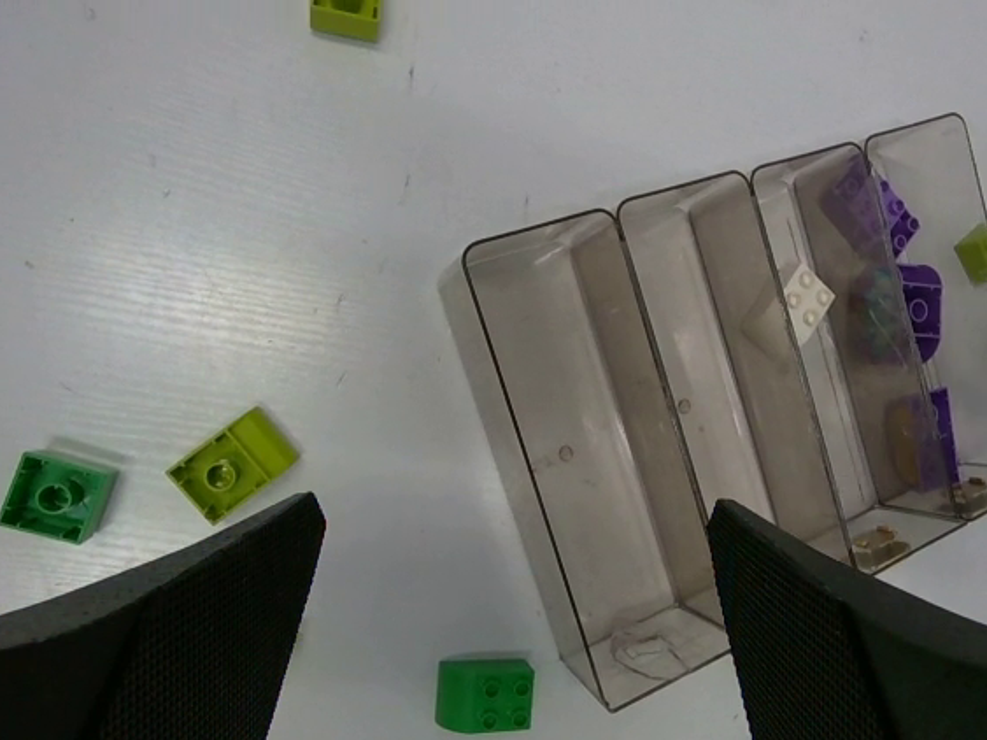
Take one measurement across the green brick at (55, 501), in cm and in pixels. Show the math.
Real size ≈ 3.5 cm
Edge pixels: (46, 536), (68, 458)
Size in the image = sqrt((68 - 46)^2 + (536 - 458)^2) = 81 px
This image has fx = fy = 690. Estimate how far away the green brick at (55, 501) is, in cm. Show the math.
Distance from the camera = focal length * real size / size in the image = 690 * 3.5 / 81 = 29.8 cm
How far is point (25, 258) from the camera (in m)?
0.296
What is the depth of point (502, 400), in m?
0.361
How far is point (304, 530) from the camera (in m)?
0.141
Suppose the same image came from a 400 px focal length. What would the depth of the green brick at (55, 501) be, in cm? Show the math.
Distance from the camera = focal length * real size / size in the image = 400 * 3.5 / 81 = 17.3 cm
